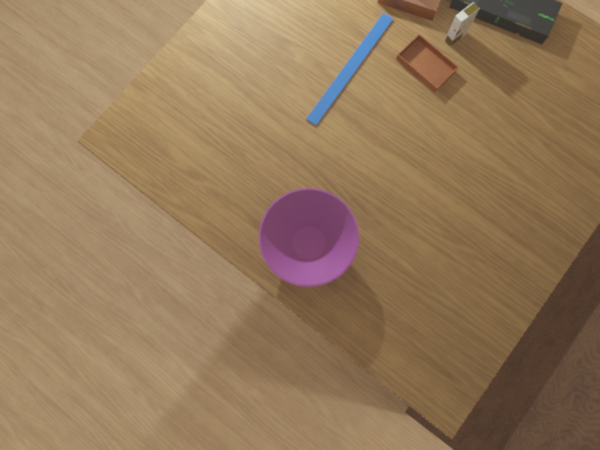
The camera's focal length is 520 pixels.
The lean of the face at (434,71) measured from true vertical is 90 deg.
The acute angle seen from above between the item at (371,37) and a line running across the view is 56 deg.
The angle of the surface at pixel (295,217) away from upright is 41 deg.
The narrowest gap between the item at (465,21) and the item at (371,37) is 10.8cm.
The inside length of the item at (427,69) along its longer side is 9.7cm.
